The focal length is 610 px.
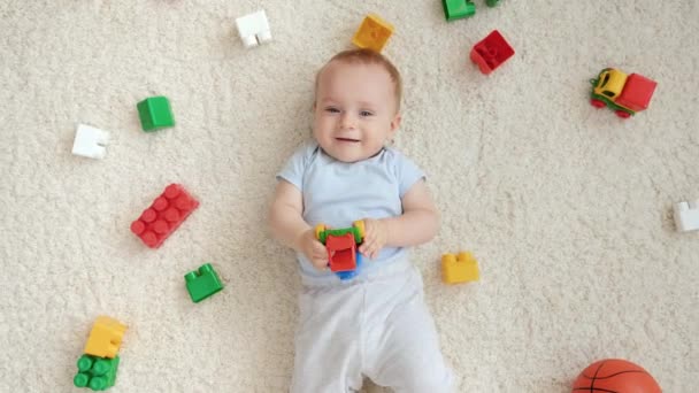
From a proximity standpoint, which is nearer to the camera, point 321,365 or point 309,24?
point 321,365

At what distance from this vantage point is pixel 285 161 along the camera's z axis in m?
1.32

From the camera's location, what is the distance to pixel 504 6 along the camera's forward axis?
1357mm

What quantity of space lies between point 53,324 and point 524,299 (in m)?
0.98

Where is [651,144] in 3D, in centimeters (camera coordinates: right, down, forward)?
(66, -11, 133)

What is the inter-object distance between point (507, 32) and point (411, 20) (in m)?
0.22

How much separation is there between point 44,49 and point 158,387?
30.2 inches

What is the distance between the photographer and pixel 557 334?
1.26m

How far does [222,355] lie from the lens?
1.25 metres

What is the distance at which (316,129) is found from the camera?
1203 mm

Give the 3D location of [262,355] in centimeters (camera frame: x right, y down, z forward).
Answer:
(-18, 33, 125)

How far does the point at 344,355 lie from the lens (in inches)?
44.3

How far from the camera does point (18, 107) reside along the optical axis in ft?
4.31

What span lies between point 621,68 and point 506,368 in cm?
70

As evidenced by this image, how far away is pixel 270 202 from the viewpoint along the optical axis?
1300 mm

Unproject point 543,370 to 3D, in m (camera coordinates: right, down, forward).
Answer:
(0.40, 0.36, 1.25)

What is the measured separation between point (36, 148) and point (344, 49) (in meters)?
0.70

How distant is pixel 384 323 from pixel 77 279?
649 mm

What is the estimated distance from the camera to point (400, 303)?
1.17 m
